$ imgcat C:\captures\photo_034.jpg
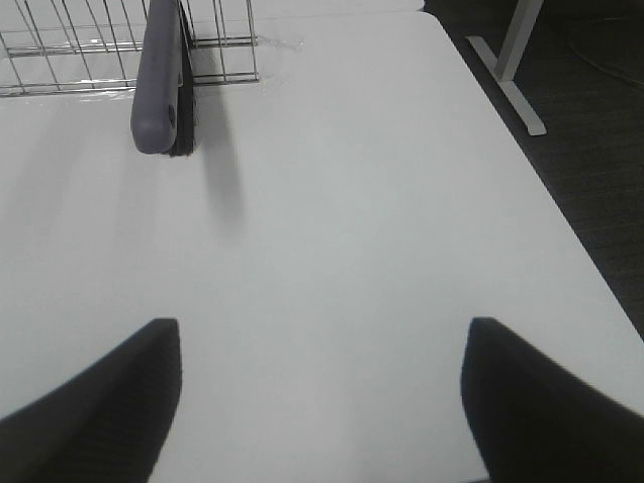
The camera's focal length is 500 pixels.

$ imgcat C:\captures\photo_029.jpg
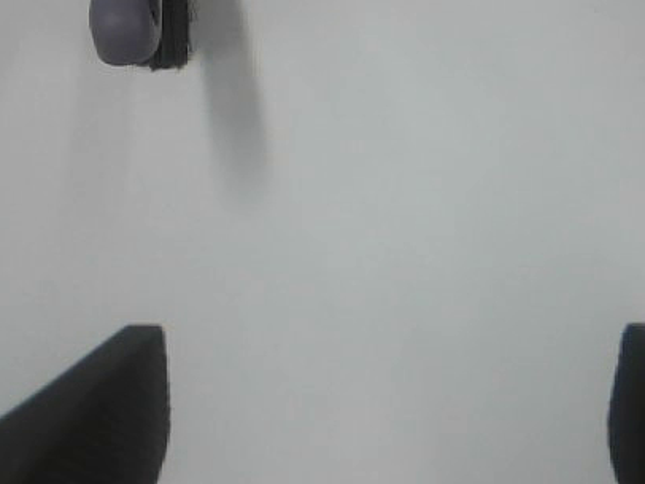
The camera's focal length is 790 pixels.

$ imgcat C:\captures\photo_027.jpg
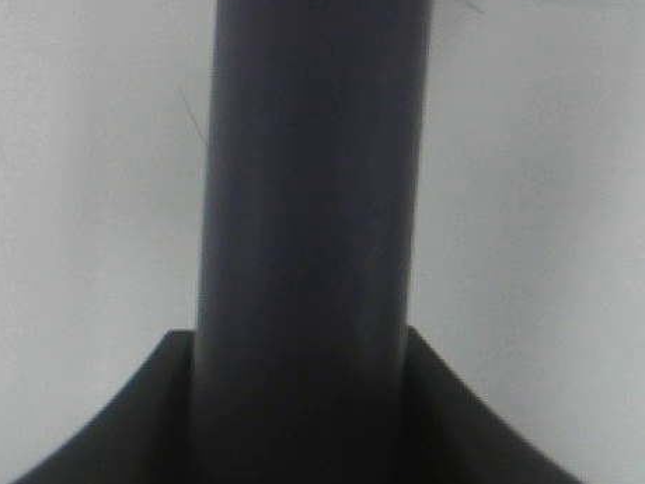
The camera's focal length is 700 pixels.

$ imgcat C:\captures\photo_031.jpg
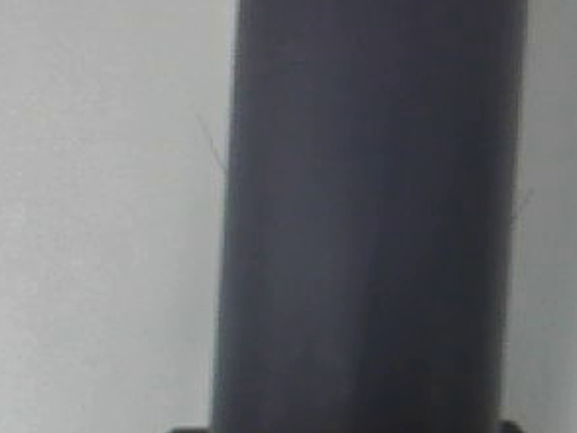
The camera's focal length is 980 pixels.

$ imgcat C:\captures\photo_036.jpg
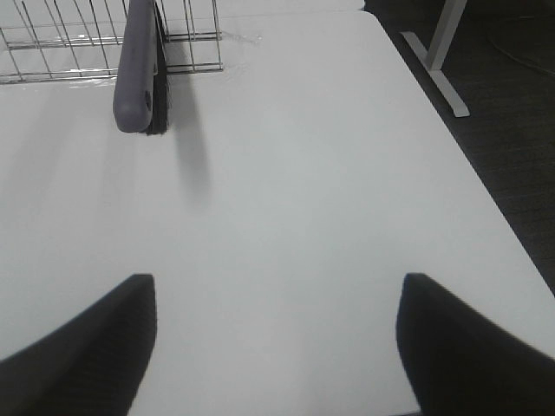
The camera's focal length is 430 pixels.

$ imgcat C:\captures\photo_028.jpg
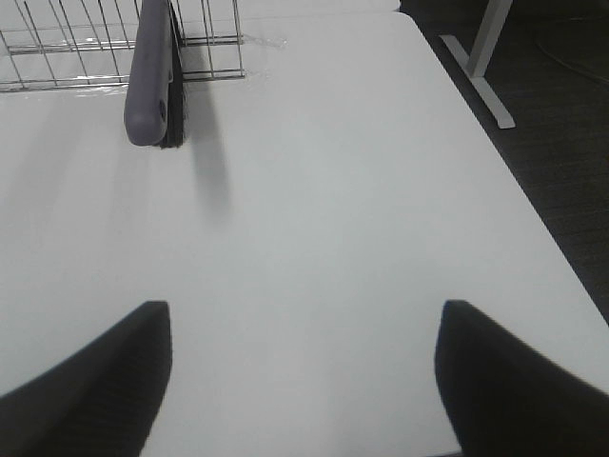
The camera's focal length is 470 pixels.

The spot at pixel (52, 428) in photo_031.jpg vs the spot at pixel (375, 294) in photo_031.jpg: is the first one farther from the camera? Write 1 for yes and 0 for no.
1
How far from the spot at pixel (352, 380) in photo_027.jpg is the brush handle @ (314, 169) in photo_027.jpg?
about 0.028 metres
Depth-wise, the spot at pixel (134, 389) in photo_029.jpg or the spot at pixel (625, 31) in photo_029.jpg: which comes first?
the spot at pixel (134, 389) in photo_029.jpg
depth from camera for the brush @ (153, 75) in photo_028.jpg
about 0.365 metres
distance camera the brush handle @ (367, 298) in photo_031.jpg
about 0.081 metres
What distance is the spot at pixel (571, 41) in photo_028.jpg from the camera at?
about 2.029 metres
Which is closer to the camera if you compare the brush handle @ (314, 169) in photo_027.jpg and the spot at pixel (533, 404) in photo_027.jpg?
the brush handle @ (314, 169) in photo_027.jpg
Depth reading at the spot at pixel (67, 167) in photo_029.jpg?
about 0.452 metres
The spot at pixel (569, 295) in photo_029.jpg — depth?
about 0.397 metres
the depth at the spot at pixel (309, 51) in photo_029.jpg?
about 0.508 metres
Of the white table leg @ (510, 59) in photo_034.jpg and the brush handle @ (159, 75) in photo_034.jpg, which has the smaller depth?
the brush handle
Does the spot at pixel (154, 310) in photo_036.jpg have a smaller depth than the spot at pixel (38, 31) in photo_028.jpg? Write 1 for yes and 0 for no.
1
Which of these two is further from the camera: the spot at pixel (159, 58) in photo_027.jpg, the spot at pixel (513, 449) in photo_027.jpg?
the spot at pixel (159, 58) in photo_027.jpg
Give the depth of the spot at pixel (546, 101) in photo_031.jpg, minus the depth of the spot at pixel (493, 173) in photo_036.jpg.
-1.244 metres
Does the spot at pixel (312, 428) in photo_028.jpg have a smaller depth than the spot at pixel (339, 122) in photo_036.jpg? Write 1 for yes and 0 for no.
1
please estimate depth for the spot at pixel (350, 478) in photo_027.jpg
about 0.092 metres
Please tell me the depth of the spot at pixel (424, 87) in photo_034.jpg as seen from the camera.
about 0.584 metres
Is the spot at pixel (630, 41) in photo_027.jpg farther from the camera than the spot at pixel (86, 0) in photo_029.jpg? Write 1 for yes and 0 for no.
0
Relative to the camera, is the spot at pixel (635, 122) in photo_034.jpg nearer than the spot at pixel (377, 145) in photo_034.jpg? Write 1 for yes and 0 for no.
0
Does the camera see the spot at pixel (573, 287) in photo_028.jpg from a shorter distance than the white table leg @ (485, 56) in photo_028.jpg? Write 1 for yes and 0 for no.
1
